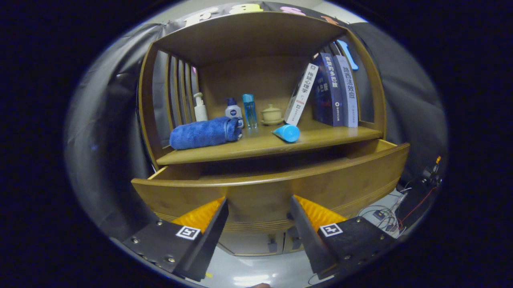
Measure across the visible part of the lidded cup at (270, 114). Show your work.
Actual size ≈ 7.0 cm
Opposite edges: (262, 114), (282, 115)
Size in the image = sqrt((282 - 262)^2 + (115 - 114)^2) = 20 px
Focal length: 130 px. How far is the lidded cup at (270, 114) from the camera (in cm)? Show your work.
Depth = focal length * actual size / size in the image = 130 * 7.0 / 20 = 45.5 cm
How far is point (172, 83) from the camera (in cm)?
29.1
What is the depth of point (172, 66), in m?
0.27
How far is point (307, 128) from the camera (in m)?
0.33
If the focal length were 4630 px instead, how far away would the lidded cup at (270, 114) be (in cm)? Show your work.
Depth = focal length * actual size / size in the image = 4630 * 7.0 / 20 = 1620.5 cm
